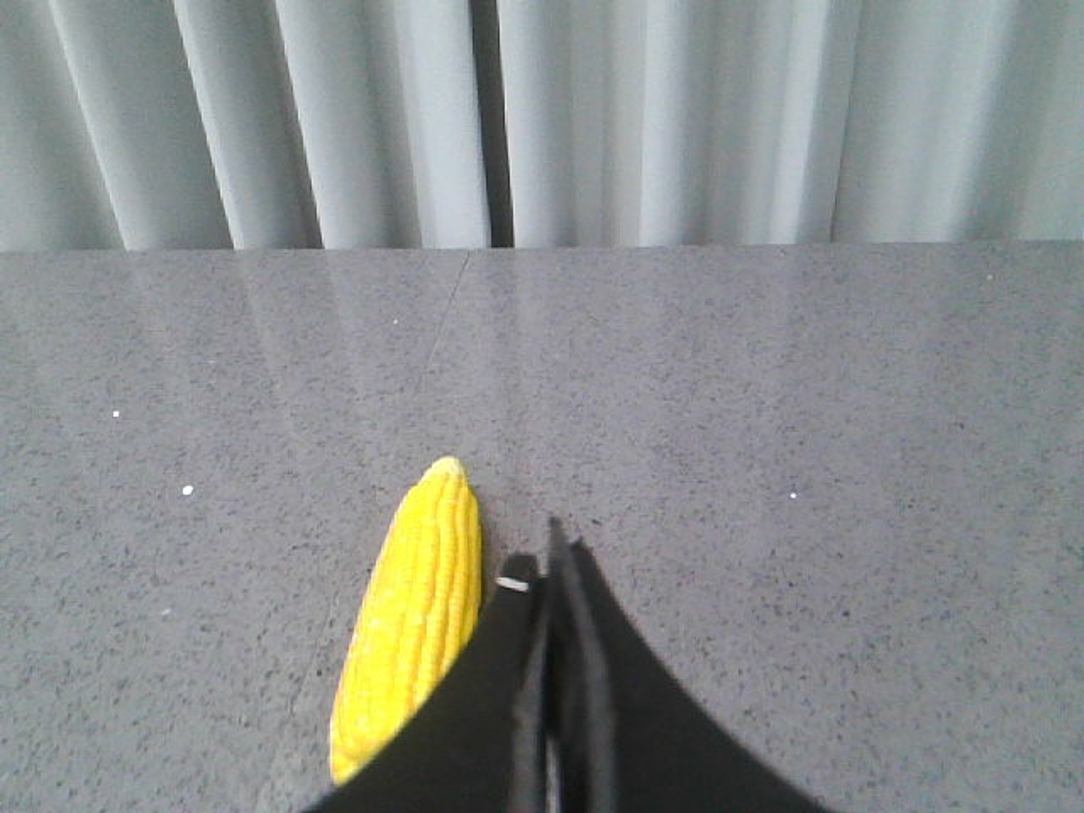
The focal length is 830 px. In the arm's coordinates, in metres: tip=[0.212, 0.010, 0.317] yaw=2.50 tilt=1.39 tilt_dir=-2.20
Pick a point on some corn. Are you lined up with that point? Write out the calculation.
Corn: at (419, 605)
Going straight down, the gripper lands: below the image
Error right in the image ≈ -0.065 m
Error up in the image ≈ 0.157 m
Image right, in the arm's axes = (cos(yaw), sin(yaw)) = (cos(2.50), sin(2.50)) = (-0.801, 0.598)
Image up, in the arm's axes = (-sin(yaw), cos(yaw)) = (-0.598, -0.801)
Move = error right × image right + error up × image up = -0.065 × (-0.801, 0.598) + 0.157 × (-0.598, -0.801) = (-0.042, -0.165) m
Target = tip + move = (0.212, 0.010) + (-0.042, -0.165) = (0.170, -0.155) m
Distance to move = √((-0.042)² + (-0.165)²) = 0.170 m
Lined up (within 0.02 m)? 0.170 ≥ 0.02, so no
